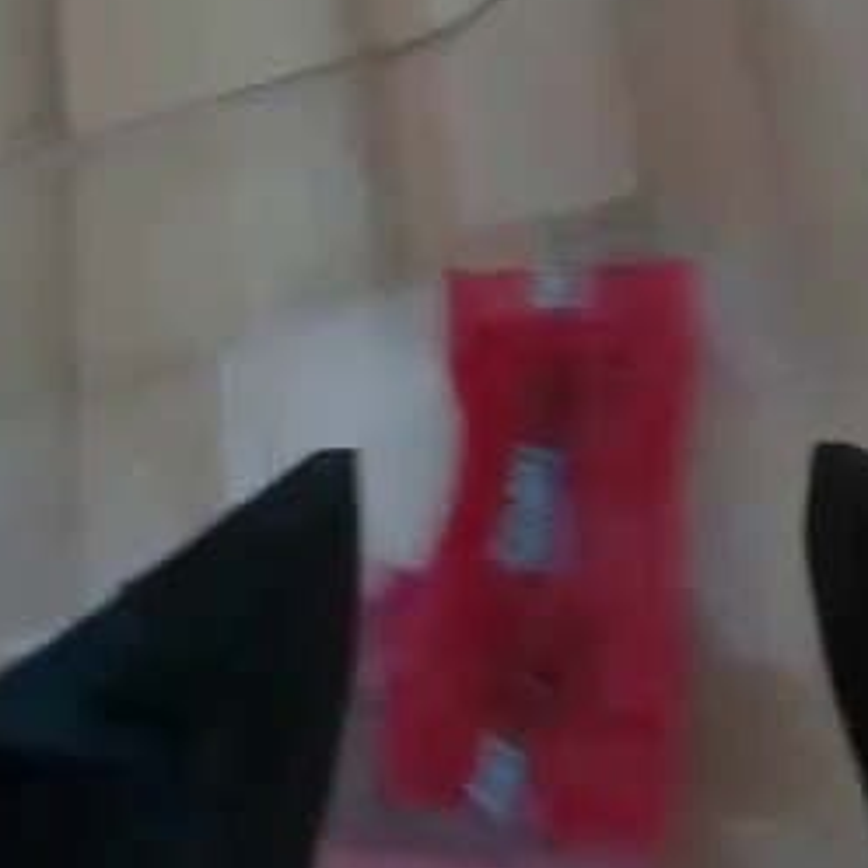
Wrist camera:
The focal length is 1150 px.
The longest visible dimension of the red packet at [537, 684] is 4.4 in.
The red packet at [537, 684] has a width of 1.8 in.
